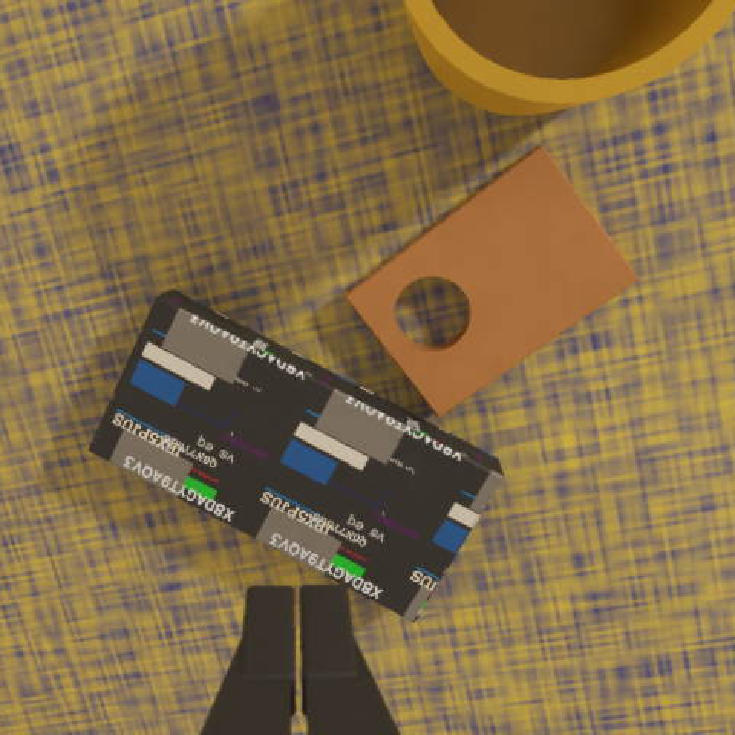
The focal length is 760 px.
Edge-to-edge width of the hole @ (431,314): 0.022 metres
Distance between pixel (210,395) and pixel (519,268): 0.096 metres
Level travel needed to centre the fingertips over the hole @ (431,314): 0.041 metres
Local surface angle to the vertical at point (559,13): 90°
